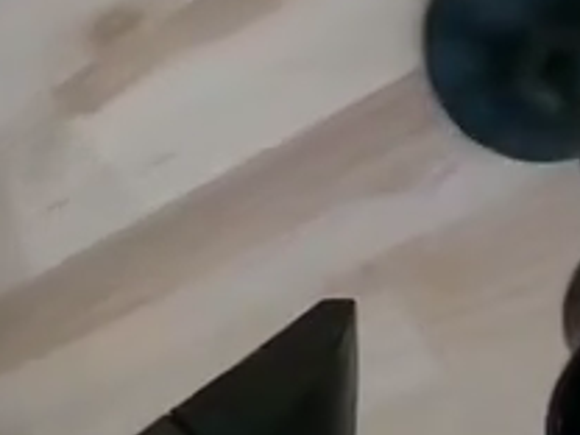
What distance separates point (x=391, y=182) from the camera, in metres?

The range from the camera to point (x=391, y=182) is 0.277 metres.

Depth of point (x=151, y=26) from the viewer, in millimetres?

Point (x=151, y=26) lies at roughly 271 millimetres from the camera.

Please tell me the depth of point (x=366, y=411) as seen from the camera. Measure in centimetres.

The range from the camera to point (x=366, y=411) is 31.8 centimetres.

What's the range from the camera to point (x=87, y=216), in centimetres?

The camera sees point (x=87, y=216) at a depth of 30.6 centimetres.

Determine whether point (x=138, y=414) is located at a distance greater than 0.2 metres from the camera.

Yes.

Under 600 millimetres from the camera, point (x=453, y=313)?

Yes.

